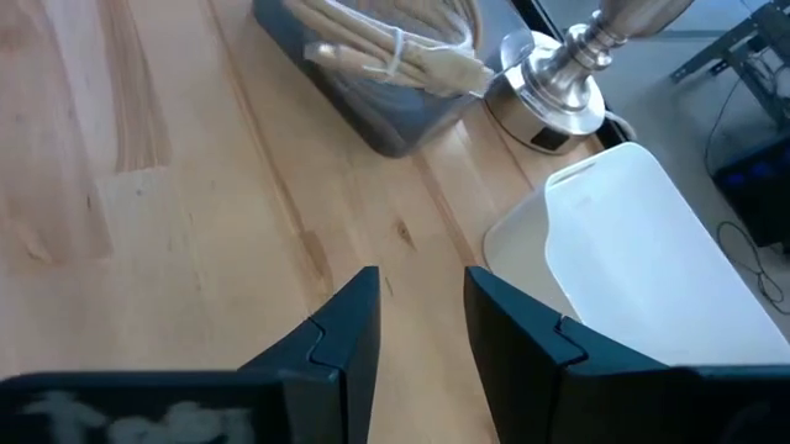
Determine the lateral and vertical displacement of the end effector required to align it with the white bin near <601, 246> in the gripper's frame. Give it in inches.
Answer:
Move the gripper 6.9 in right and 3.6 in down.
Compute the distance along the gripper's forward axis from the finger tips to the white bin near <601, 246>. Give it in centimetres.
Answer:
22.9 cm ahead.
